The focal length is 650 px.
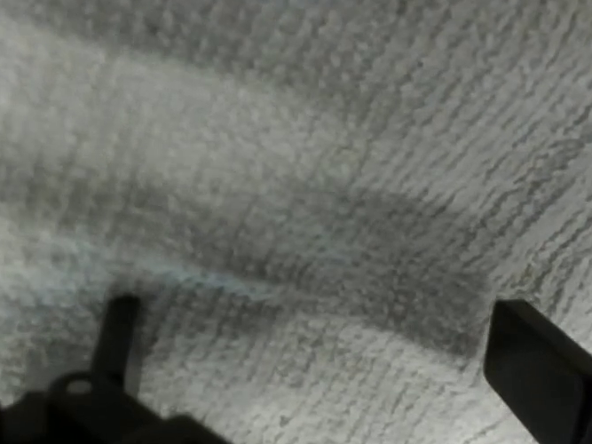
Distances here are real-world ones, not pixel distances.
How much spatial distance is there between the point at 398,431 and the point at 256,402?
0.047m

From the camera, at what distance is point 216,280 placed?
6.24 inches

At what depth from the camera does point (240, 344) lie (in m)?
0.168

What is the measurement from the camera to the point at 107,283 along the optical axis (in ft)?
0.493

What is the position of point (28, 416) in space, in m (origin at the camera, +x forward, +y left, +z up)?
(0.108, 0.046, -0.034)

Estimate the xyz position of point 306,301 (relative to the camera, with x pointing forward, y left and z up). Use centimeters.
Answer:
(16.9, -0.2, -2.0)

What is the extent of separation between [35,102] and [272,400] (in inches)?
3.95

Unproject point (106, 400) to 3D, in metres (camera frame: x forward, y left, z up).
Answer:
(0.107, 0.032, -0.030)

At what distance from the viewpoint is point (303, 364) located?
0.576 feet

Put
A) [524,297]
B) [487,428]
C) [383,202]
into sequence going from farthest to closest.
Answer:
[487,428] → [524,297] → [383,202]

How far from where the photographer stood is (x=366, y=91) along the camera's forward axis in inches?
5.91

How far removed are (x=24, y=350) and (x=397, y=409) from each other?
106 millimetres

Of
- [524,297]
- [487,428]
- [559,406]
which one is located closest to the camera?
[559,406]

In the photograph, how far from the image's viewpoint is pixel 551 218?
0.580 feet

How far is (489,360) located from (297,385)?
0.049 meters

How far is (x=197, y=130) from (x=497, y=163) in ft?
0.244

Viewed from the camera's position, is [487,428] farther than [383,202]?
Yes

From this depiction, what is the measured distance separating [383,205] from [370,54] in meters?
0.037

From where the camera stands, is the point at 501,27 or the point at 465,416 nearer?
the point at 501,27

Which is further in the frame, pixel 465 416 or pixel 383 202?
pixel 465 416

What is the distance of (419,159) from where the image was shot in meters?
0.161

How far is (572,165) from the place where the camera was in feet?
0.567

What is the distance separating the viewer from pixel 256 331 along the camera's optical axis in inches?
6.61
